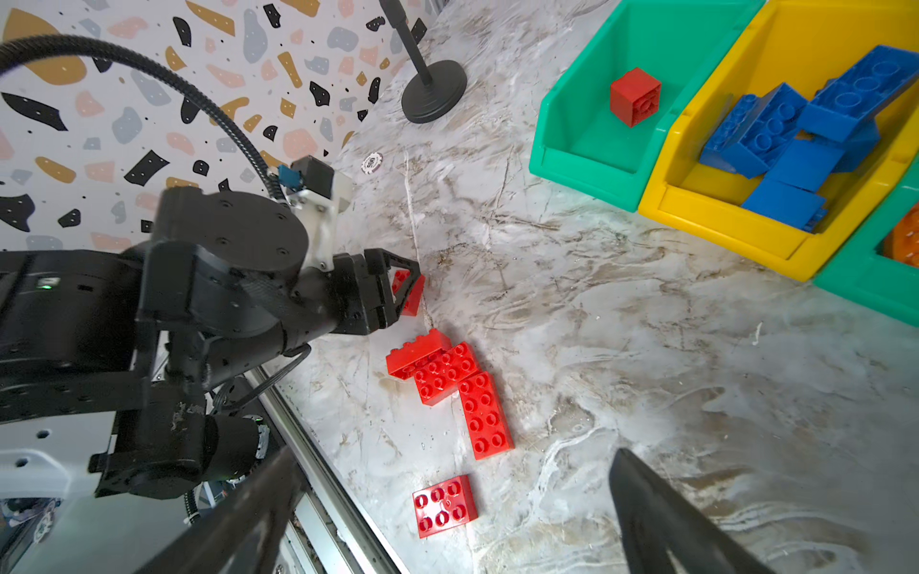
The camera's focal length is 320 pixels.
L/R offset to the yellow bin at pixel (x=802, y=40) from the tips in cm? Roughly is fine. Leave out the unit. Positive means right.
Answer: 28
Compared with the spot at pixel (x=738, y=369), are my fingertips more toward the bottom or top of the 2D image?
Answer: bottom
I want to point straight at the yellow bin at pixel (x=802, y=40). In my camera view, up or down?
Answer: up
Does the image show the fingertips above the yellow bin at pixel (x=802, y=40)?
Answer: no
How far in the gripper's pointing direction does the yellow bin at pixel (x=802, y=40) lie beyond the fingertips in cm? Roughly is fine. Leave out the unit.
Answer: 25
